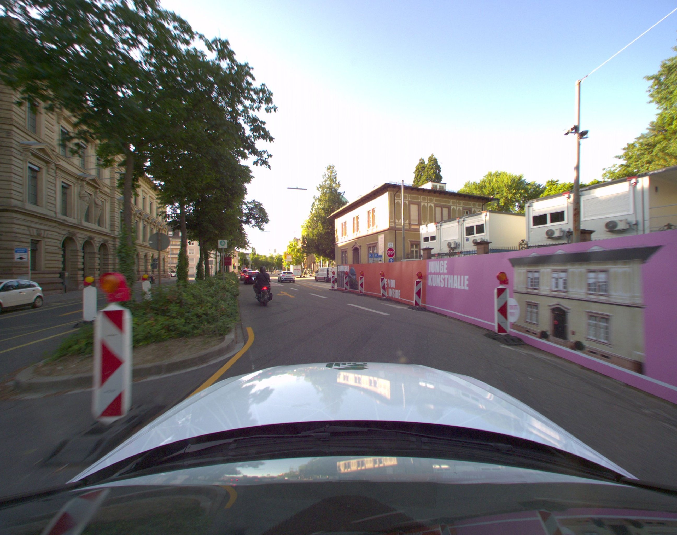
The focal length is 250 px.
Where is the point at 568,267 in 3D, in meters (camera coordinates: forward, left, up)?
(4.28, -3.81, -0.02)

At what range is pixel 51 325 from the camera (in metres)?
7.81

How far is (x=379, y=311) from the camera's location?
30.3 feet

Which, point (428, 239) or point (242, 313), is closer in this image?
point (242, 313)

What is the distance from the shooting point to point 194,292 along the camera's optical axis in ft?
21.8

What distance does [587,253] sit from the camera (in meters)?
3.99

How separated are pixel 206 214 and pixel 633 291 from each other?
19728 millimetres

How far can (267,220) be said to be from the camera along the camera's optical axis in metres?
23.0

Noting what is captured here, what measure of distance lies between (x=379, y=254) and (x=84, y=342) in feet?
85.6

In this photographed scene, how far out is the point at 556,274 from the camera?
4.56 m

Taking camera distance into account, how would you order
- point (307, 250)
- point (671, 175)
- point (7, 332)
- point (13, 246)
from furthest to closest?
point (307, 250) → point (13, 246) → point (671, 175) → point (7, 332)

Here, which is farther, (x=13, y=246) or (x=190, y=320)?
(x=13, y=246)

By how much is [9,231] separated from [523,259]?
26.9 meters

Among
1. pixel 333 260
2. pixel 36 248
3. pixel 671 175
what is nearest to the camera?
pixel 671 175

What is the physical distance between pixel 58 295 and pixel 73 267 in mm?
5781

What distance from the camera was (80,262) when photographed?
23.0 meters

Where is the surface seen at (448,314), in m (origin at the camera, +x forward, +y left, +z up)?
(8.51, -3.54, -1.61)

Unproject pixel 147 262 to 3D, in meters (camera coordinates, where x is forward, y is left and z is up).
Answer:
(41.64, 32.19, 0.56)

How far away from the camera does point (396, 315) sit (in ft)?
28.1

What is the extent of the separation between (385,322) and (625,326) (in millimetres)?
4696

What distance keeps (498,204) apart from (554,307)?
163 feet

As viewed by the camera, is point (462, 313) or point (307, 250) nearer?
point (462, 313)

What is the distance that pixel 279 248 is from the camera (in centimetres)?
5866
